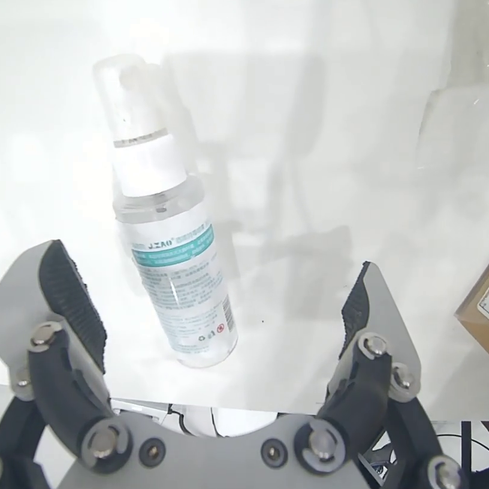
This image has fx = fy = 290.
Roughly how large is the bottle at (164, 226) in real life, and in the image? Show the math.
Actual size: about 14.3 cm
Edges: (122, 55), (200, 367)
Size in pixels = sqrt((200 - 122)^2 + (367 - 55)^2) = 322 px
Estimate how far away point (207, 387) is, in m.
0.218
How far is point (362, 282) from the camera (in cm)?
11.2
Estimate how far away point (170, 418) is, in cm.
122.4
